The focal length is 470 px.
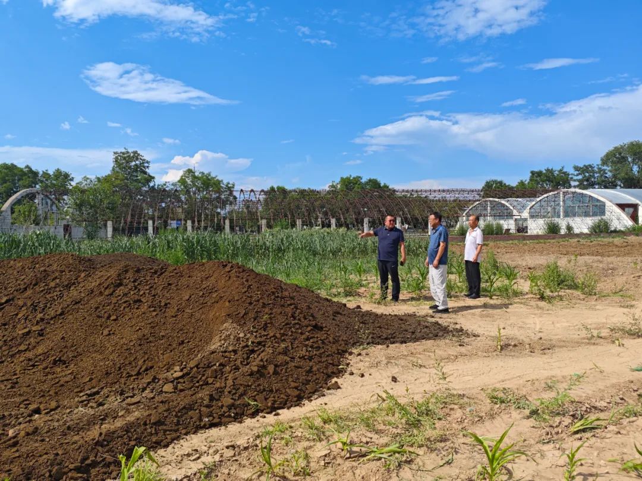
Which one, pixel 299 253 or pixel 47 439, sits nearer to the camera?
pixel 47 439

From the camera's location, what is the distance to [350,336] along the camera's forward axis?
584cm

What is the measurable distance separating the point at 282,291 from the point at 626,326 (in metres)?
4.96

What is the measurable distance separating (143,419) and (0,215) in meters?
25.0

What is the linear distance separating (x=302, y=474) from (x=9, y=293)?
18.6 feet

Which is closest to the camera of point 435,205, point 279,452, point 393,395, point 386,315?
point 279,452

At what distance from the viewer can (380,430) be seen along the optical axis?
3512mm

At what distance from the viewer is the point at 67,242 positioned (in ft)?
47.4

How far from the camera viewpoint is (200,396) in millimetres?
4004

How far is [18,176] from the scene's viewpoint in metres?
49.4

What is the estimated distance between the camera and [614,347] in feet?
18.9

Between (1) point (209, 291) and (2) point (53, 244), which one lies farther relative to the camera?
(2) point (53, 244)

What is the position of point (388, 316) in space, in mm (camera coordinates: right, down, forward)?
(989, 1120, 6934)

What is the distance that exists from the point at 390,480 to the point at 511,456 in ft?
2.80

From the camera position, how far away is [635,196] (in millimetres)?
36344

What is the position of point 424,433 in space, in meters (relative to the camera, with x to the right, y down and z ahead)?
(0.75, 1.40, 3.43)

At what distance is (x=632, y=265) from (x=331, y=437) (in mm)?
13289

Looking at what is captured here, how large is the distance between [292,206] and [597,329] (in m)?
25.5

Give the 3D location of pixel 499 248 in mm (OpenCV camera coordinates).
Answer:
(7983, 359, 21141)

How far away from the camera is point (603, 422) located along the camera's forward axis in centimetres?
367

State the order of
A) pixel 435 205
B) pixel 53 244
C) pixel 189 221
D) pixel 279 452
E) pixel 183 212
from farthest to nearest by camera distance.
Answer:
pixel 435 205
pixel 183 212
pixel 189 221
pixel 53 244
pixel 279 452

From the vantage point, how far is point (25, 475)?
117 inches

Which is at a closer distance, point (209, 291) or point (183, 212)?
point (209, 291)
